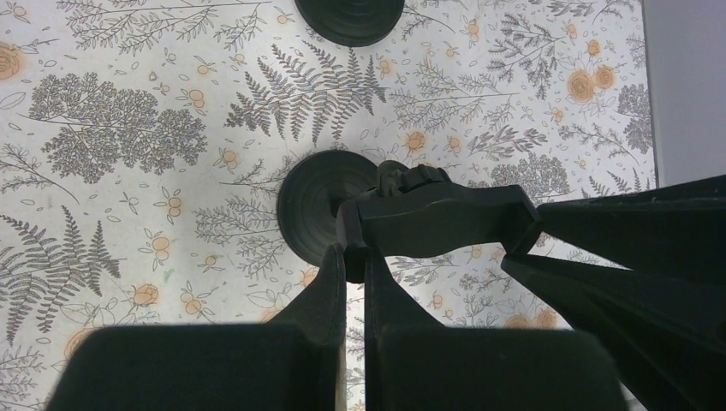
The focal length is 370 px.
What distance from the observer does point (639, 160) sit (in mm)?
468

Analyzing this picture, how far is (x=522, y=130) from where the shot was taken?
41.8 cm

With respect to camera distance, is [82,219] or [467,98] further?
[467,98]

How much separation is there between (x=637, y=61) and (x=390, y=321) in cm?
56.7

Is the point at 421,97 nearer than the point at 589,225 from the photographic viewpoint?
No

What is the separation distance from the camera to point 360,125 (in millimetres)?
364

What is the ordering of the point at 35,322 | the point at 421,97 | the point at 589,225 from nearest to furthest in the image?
the point at 589,225, the point at 35,322, the point at 421,97

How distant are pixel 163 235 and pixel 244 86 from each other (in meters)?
0.149

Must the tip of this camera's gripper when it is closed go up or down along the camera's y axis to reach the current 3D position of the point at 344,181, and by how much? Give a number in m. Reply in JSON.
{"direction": "up", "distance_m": 0.045}

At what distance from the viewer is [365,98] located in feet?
1.200

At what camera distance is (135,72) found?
1.012 ft

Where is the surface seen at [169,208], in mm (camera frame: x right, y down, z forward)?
(-168, -1, 313)

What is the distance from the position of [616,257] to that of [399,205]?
0.089m

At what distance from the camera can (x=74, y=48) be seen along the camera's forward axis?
0.972 feet

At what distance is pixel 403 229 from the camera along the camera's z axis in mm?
141

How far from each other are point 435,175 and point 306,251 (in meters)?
0.209

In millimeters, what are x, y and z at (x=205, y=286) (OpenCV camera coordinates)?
(-139, 67, 319)

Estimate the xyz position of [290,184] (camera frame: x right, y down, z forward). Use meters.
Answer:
(-0.067, -0.022, 0.333)

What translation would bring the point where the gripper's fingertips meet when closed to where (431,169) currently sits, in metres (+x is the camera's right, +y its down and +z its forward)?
(0.030, -0.035, 0.005)

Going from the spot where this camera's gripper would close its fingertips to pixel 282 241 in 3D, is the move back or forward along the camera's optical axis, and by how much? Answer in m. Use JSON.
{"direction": "forward", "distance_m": 0.190}

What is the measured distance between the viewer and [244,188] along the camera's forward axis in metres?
0.331

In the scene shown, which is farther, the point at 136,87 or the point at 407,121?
the point at 407,121

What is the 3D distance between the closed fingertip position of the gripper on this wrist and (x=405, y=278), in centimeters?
23.3

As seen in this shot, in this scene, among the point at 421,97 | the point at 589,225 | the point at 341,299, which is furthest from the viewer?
the point at 421,97

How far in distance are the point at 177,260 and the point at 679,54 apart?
2.138 feet

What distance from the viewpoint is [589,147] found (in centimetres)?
44.5

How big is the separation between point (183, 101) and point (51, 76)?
0.320 ft
